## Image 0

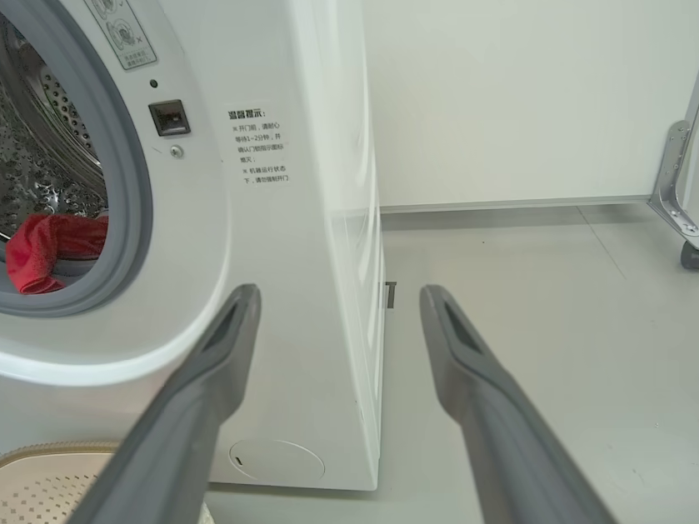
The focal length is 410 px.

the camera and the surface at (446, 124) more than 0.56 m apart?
yes

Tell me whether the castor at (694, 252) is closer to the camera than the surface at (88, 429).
no

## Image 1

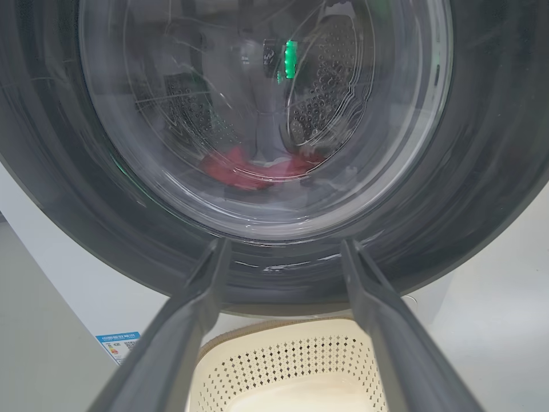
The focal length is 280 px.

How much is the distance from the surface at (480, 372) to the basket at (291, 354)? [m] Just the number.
0.324

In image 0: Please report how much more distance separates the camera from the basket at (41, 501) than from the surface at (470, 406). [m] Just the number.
0.366

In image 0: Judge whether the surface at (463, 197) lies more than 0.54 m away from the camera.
yes

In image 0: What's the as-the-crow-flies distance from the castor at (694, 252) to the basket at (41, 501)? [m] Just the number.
1.063

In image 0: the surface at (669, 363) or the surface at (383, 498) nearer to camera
surface at (383, 498)

